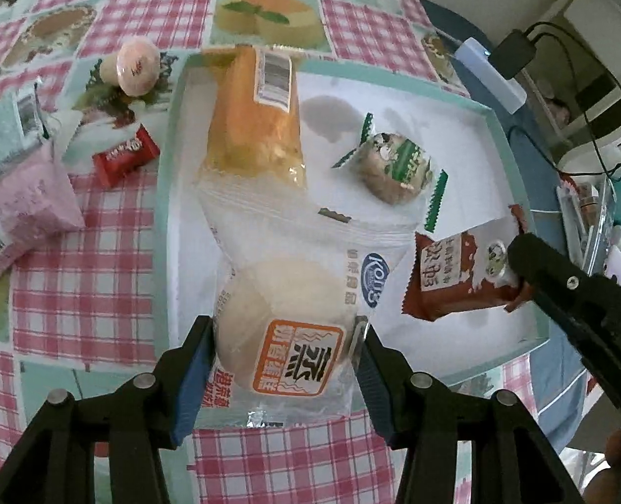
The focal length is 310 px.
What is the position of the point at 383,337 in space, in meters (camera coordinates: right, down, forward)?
(0.048, 0.055, 0.188)

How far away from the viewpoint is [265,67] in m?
0.157

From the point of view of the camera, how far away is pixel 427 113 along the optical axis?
254 millimetres

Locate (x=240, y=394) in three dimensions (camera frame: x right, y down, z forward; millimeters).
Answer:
(-23, 50, 95)

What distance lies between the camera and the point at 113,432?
0.050m

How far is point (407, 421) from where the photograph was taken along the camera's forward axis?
0.222ft

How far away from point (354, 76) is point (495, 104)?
24.1cm

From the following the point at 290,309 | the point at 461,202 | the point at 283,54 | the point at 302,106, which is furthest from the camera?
the point at 461,202

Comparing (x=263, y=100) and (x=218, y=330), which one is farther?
(x=263, y=100)

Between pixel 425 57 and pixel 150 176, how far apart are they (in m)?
0.327

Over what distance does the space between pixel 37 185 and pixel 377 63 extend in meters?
0.301

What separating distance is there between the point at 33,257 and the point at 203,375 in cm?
15.3

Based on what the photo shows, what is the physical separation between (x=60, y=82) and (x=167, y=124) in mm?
148

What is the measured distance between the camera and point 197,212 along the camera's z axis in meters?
0.172

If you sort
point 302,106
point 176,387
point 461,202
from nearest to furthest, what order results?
1. point 176,387
2. point 302,106
3. point 461,202

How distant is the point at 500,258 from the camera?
0.119 m

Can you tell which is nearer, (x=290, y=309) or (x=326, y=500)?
(x=290, y=309)

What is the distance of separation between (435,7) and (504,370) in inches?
20.83

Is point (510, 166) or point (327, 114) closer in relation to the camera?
point (327, 114)

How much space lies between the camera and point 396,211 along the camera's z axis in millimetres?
212

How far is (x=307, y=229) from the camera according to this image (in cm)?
10.7

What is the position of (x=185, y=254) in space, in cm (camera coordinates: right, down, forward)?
(-7.1, 0.2, 16.5)

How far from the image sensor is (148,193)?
0.169m
